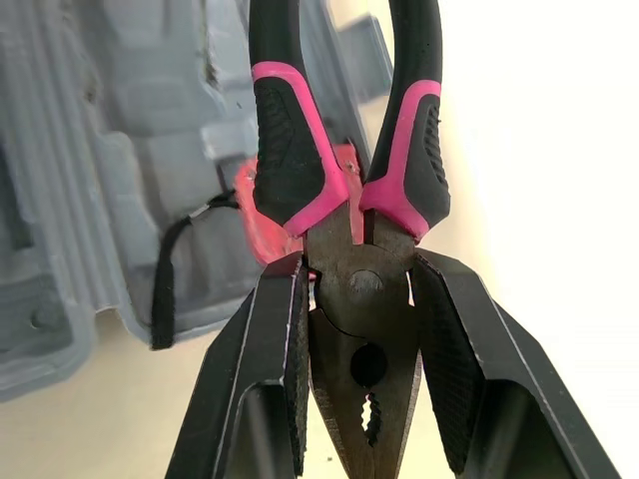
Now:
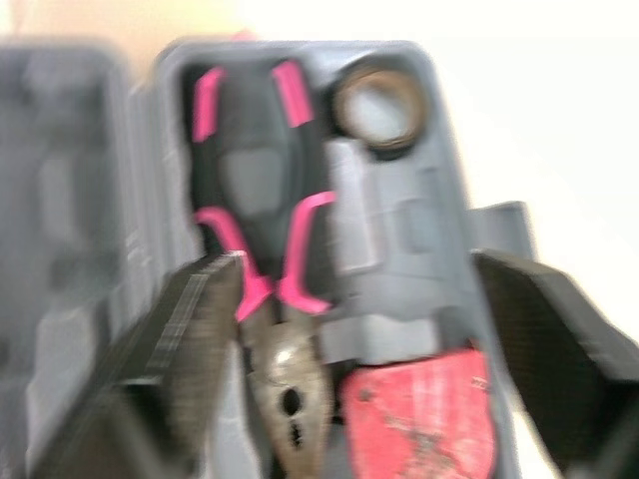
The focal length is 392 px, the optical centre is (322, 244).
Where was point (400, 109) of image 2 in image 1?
out of view
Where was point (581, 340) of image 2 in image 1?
on the gripper
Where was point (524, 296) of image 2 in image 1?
on the gripper
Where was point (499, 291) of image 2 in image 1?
on the gripper
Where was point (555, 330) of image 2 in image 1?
on the gripper
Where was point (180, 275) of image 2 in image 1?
on the gripper
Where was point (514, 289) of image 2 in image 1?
on the gripper
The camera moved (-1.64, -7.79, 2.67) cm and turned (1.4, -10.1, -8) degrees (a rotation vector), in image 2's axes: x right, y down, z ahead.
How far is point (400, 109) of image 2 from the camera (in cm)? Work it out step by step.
In image 1: out of view, so can't triangulate
Depth by eye ≈ 16.5 cm
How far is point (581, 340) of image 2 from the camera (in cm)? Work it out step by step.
In image 1: it moves with the camera, so can't triangulate
Depth by eye ≈ 6.1 cm
